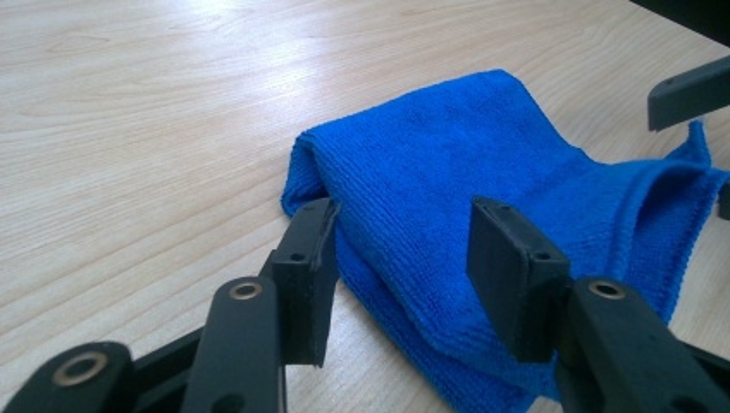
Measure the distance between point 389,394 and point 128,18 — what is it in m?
0.280

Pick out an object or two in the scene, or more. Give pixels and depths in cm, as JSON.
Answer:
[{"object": "cloth", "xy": [482, 155], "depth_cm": 18.3}]

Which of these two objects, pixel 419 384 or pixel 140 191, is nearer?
pixel 419 384

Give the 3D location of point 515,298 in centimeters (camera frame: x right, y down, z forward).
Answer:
(3.1, 1.9, 7.7)

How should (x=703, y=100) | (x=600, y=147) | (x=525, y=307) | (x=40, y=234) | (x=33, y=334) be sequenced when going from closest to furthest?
(x=525, y=307)
(x=33, y=334)
(x=40, y=234)
(x=703, y=100)
(x=600, y=147)

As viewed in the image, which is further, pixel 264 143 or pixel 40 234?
pixel 264 143

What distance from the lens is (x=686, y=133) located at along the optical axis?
0.859ft

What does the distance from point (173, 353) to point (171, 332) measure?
7.9 centimetres

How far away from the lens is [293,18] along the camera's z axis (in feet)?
0.915

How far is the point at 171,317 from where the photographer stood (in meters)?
0.134

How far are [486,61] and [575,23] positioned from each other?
5.68 inches

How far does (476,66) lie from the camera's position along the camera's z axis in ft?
0.903

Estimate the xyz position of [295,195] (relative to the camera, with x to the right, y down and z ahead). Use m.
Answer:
(-0.031, -0.005, 0.163)

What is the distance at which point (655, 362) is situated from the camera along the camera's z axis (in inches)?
2.07

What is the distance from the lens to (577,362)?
0.223 ft

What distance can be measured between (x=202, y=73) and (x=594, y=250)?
221mm

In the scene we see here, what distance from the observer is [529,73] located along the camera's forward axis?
28.1cm

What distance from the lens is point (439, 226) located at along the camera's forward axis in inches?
5.87
